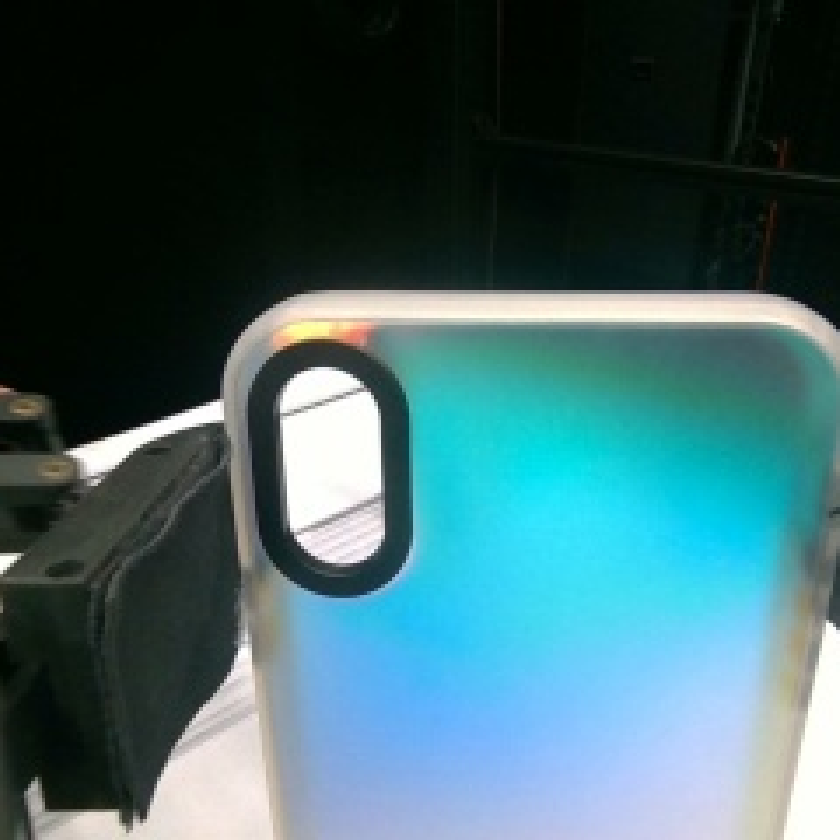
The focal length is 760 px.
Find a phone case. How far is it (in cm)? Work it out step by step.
Location: (533, 677)
Edge pixels: (246, 567), (831, 567)
Size in pixels = 831 − 246 = 585 px
True size ≈ 6.9 cm
Distance = focal length × true size / size in pixels = 760 × 6.9 / 585 = 9.0 cm
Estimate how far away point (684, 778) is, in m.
0.099
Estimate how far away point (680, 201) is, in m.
1.649
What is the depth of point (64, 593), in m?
0.061
